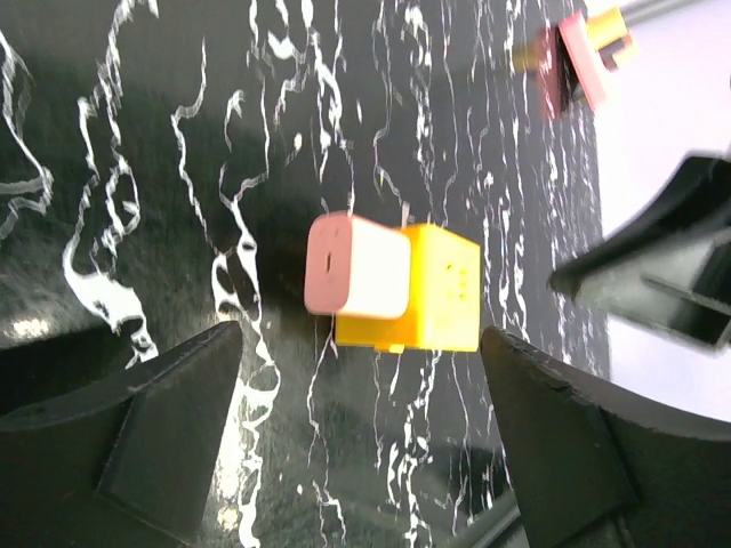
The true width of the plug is five centimetres.
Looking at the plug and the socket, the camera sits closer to the plug.
